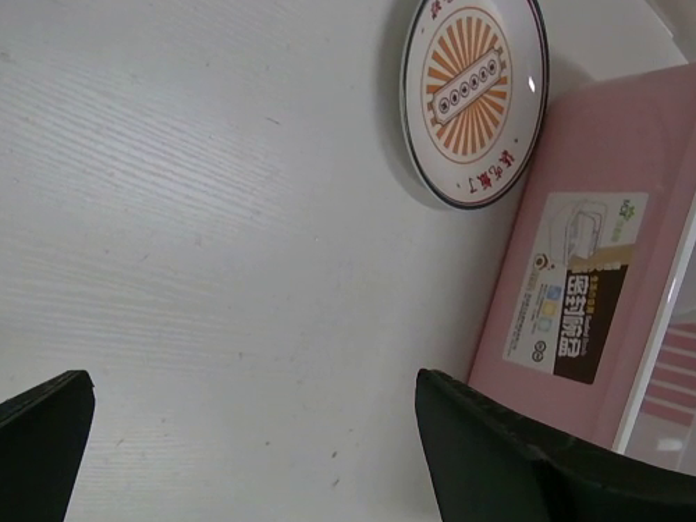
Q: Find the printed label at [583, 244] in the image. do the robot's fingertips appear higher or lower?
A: lower
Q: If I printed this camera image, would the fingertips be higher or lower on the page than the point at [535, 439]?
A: higher
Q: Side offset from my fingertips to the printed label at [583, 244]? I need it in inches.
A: right: 10.1 in
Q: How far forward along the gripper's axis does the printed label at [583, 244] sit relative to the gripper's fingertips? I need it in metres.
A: about 0.238 m
